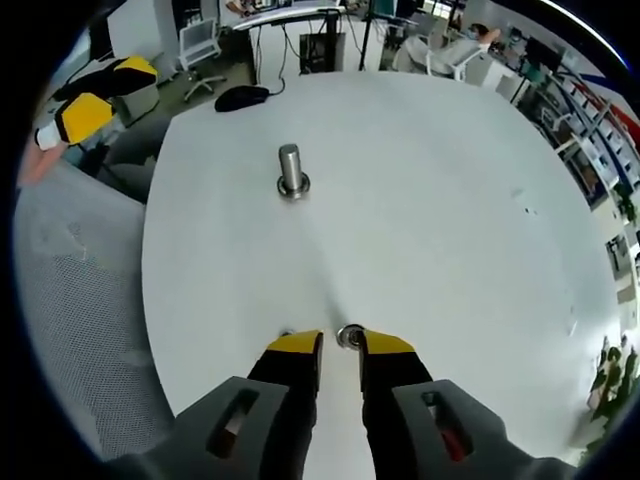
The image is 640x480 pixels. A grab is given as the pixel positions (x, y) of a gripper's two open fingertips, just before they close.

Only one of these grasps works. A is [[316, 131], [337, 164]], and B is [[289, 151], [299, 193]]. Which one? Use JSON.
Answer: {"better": "B", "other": "misses"}

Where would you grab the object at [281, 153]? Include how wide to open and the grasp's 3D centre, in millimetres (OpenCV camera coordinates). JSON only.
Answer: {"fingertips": [[265, 178], [316, 161]], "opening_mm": 57, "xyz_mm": [-44, -70, 207]}

